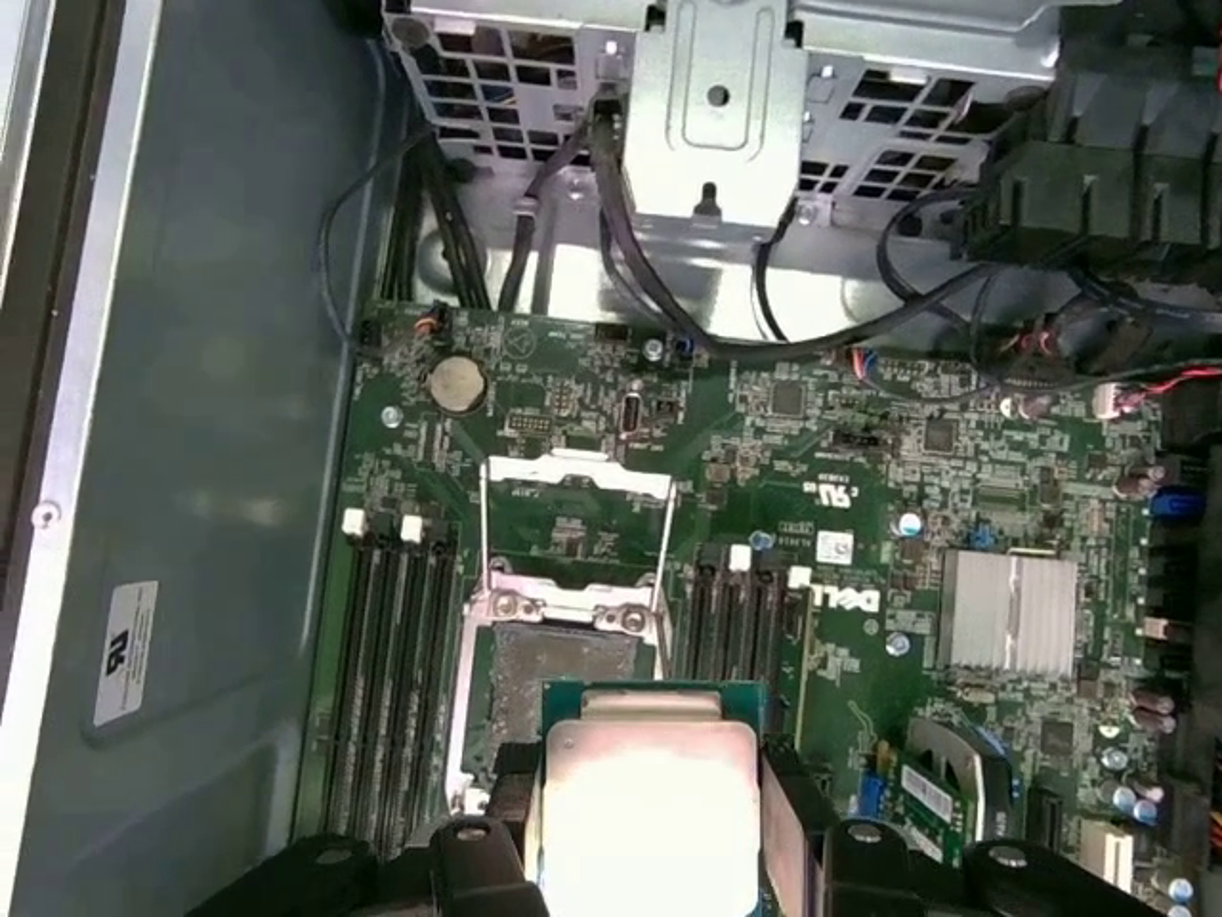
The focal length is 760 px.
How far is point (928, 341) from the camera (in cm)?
29.9
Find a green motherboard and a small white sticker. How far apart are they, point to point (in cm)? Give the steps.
Green motherboard: at (846, 539), depth ≈ 27.9 cm
Small white sticker: at (134, 602), depth ≈ 16.8 cm
Offset in the image plane ≈ 19.4 cm
Depth offset = 27.9 - 16.8 = 11.1 cm
Straight-line distance = sqrt(offset in the image plane^2 + depth offset^2) = sqrt(19.4^2 + 11.1^2) = 22.4 cm
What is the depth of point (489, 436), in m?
0.282
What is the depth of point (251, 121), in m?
0.192
